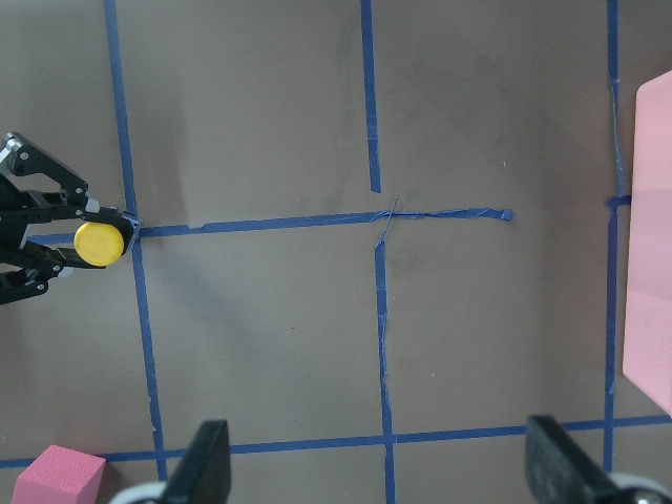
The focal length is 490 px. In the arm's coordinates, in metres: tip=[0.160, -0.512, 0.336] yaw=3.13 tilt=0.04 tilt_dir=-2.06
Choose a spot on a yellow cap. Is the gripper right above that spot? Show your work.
Yellow cap: pixel (99, 242)
Spot straight below the gripper: (347, 288)
Error right in the image ≈ -0.209 m
Error up in the image ≈ 0.055 m
Image right, in the arm's axes = (cos(yaw), sin(yaw)) = (cos(3.13), sin(3.13)) = (-1.000, 0.012)
Image up, in the arm's axes = (-sin(yaw), cos(yaw)) = (-0.012, -1.000)
Move = error right · image right + error up · image up = -0.209 · (-1.000, 0.012) + 0.055 · (-0.012, -1.000) = (0.208, -0.058) m
Goal = tip + move = (0.160, -0.512) + (0.208, -0.058) = (0.368, -0.570) m
Length of the move = √(0.208² + (-0.058)²) = 0.216 m
Lined up (within 0.02 m)? 0.216 ≥ 0.02, so no
